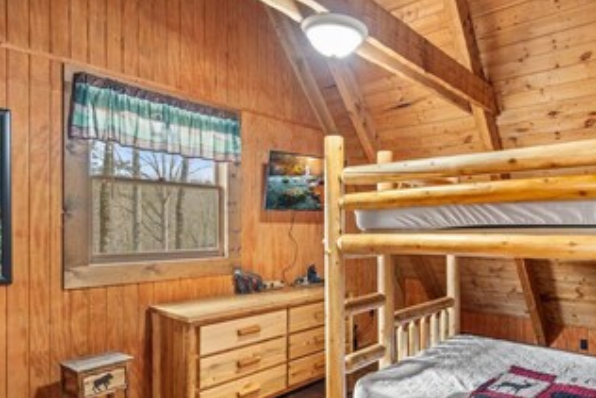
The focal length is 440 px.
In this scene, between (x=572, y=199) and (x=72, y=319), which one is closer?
(x=572, y=199)

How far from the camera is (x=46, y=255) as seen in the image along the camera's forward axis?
3056 millimetres

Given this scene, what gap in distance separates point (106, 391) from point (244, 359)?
87 cm

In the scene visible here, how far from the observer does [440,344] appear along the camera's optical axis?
2864mm

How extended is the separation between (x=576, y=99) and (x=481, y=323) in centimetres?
269

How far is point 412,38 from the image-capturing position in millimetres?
2738

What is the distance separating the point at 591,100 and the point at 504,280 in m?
1.95

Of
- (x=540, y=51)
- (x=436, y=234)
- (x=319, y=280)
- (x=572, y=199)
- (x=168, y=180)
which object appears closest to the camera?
(x=572, y=199)

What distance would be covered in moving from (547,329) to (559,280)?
0.67 meters

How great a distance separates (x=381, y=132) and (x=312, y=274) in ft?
5.13

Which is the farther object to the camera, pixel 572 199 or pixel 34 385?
pixel 34 385

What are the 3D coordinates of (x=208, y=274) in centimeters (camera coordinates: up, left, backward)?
(-64, 67, -376)

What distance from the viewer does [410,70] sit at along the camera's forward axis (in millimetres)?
2801

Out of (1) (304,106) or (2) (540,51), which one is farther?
(1) (304,106)

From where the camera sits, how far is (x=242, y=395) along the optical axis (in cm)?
325

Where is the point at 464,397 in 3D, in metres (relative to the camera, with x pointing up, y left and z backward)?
(-1.02, -0.87, -2.06)

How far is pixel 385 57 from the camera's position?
8.92ft

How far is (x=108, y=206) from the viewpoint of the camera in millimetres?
3349

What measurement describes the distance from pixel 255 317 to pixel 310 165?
1.70 m

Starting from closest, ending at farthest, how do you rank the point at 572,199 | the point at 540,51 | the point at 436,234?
1. the point at 572,199
2. the point at 436,234
3. the point at 540,51

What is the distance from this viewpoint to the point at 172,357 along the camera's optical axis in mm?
3224

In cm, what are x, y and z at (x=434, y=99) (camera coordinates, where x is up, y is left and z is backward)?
(85, -122, -374)

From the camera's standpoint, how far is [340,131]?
15.3 feet
